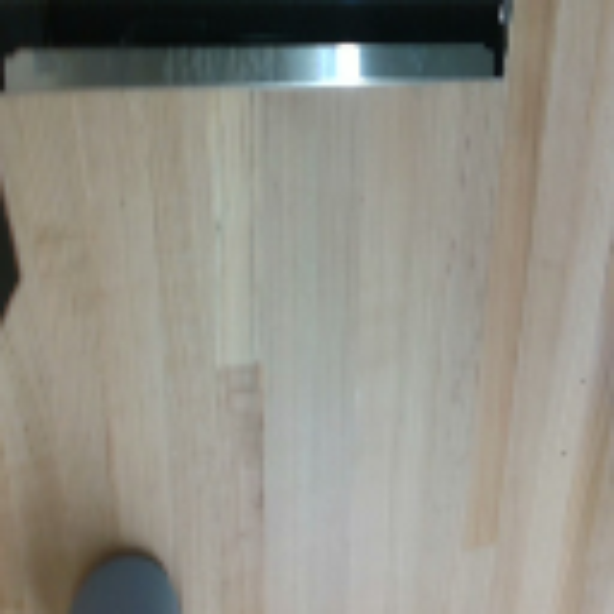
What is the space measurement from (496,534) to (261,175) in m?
0.311

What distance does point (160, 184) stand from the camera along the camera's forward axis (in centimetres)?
36.0

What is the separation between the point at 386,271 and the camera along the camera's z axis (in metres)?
0.414

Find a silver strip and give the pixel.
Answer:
[266, 69]

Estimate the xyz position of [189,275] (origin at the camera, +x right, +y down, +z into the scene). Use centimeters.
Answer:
(-7.6, -1.4, 38.1)

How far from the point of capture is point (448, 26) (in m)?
0.362

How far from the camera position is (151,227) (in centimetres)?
36.7

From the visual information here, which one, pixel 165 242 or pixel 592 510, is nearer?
pixel 165 242

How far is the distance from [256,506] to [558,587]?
0.958 ft

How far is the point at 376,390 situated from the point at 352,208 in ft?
0.354

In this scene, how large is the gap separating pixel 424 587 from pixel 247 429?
0.201m

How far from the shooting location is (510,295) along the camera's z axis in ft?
1.462

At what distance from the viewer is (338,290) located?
0.408 m

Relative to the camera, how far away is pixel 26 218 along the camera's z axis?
13.75 inches

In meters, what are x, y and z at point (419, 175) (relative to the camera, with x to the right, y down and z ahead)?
(0.076, -0.066, 0.401)

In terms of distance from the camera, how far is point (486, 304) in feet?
1.456
